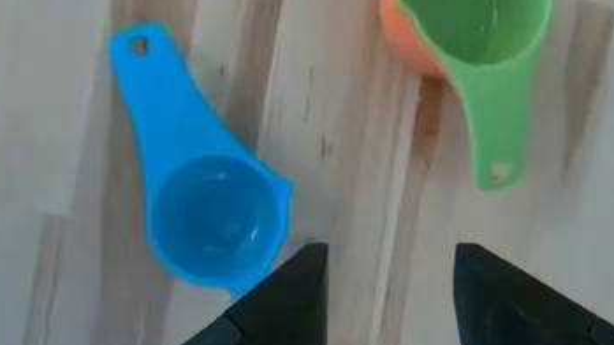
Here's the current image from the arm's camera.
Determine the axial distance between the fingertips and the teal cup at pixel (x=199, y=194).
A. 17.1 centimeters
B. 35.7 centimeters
A.
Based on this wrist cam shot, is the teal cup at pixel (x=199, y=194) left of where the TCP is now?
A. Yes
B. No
A.
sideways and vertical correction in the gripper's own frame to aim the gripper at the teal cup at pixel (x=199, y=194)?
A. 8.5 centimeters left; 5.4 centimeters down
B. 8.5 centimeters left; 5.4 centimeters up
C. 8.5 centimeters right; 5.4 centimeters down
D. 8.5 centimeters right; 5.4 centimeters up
A.
